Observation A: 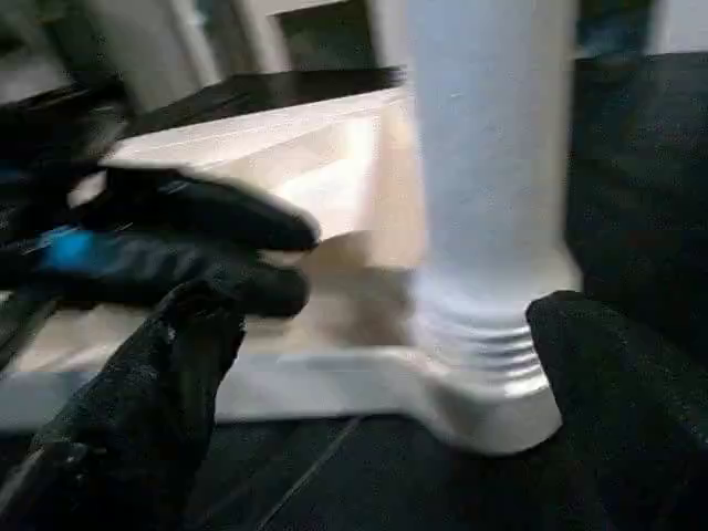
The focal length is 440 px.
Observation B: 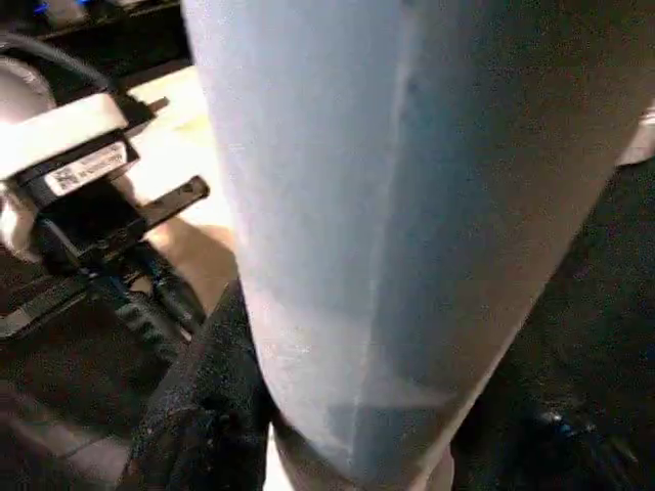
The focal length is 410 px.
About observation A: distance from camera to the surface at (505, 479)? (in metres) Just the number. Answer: 0.157
